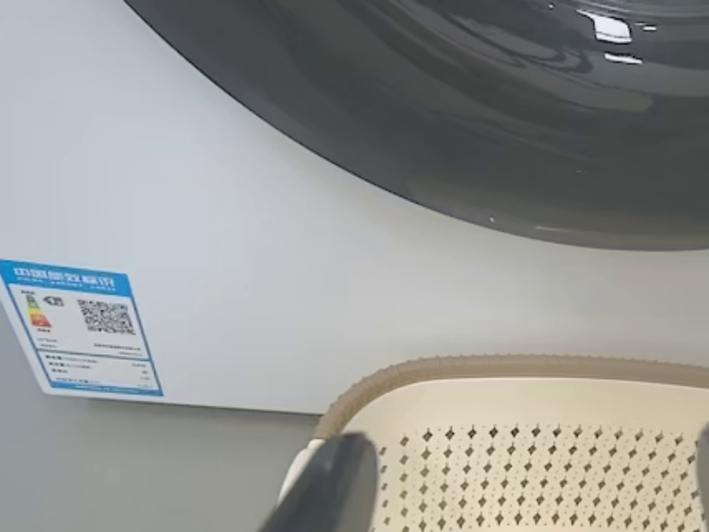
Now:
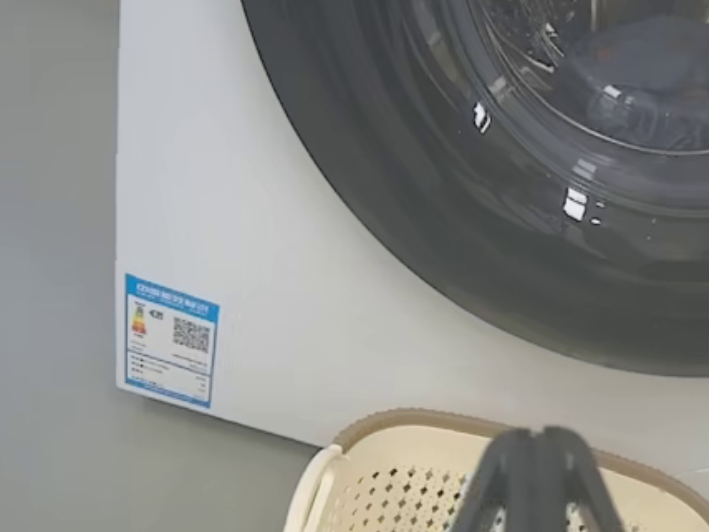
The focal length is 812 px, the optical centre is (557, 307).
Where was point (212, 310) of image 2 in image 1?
[120, 282]
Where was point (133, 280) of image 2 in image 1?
[7, 266]
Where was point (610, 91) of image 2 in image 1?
out of view
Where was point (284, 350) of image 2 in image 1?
[230, 311]
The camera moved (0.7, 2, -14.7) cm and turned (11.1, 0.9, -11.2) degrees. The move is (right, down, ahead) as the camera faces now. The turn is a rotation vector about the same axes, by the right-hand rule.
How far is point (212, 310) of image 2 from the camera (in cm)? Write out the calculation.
Match in image 1: (120, 282)
Lens distortion: small
Corrected for the turn = (120, 282) rotated by (-11.1, -0.9, 11.2) degrees = (100, 353)
Shift in x = 100 - 212 = -112 px
Pixels from centre = 100 - 557 = -457 px
Depth = (focal length * move right - pixels from centre * move ahead) / shift = (812 * 0.7 - (-457) * (-14.7)) / (-112) = (568.4 - 6717.9) / (-112) = -6149.5 / (-112) = 54.9 cm
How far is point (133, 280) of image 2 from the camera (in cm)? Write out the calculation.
Match in image 1: (7, 266)
Lens distortion: too large to triangulate
Estimated depth ~ 55.0 cm
